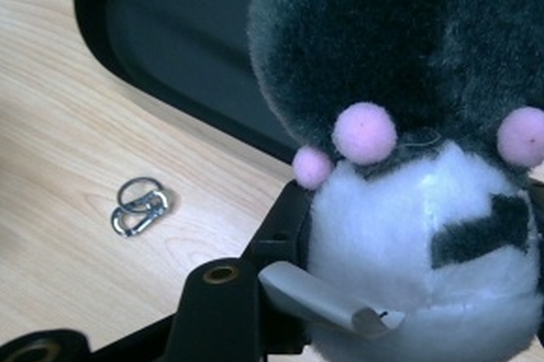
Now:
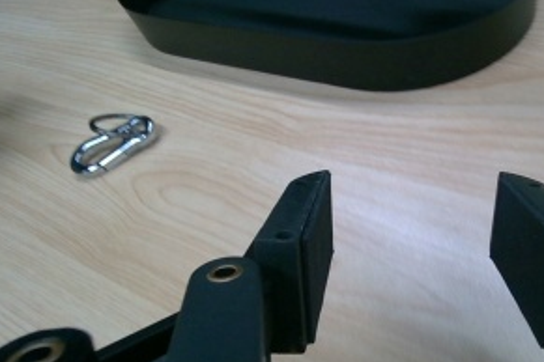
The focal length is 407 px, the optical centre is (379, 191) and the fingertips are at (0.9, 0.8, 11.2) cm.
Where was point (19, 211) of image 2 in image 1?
[89, 258]
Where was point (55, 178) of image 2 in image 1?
[103, 231]
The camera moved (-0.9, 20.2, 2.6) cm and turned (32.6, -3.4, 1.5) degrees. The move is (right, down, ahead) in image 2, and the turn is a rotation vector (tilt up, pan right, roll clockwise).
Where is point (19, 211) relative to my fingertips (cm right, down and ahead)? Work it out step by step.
Same point in image 1: (89, 258)
Lens distortion: small
With the camera's turn undone = (89, 258) rotated by (-32.6, 3.4, -1.5) degrees = (45, 556)
Shift in y = 556 − 211 = 345 px
Pixels from centre = 556 − 191 = 365 px
Depth = (focal length × move down − pixels from centre × move ahead) / shift = (407 × 20.2 − 365 × 2.6) / 345 = (8221.4 − 949) / 345 = 7272.4 / 345 = 21.1 cm
Right of the camera ≈ -18.9 cm
Down from the camera ≈ 1.1 cm
Offset = (right, down, depth) − fingertips = (-18.9, 1.1, 21.1) − (0.9, 0.8, 11.2) = (-19.8, 0.3, 9.9) cm
Between the fingers? no
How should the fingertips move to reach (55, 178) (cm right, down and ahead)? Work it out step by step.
Same point in image 1: (103, 231)
Lens distortion: small
With the camera's turn undone = (103, 231) rotated by (-32.6, 3.4, -1.5) degrees = (75, 512)
Shift in y = 512 − 178 = 334 px
Pixels from centre = 512 − 191 = 321 px
Depth = (focal length × move down − pixels from centre × move ahead) / shift = (407 × 20.2 − 321 × 2.6) / 334 = (8221.4 − 834.6) / 334 = 7386.8 / 334 = 22.1 cm
Right of the camera ≈ -17.8 cm
Down from the camera ≈ -0.7 cm
Offset = (right, down, depth) − fingertips = (-17.8, -0.7, 22.1) − (0.9, 0.8, 11.2) = (-18.7, -1.5, 10.9) cm
Between the fingers? no
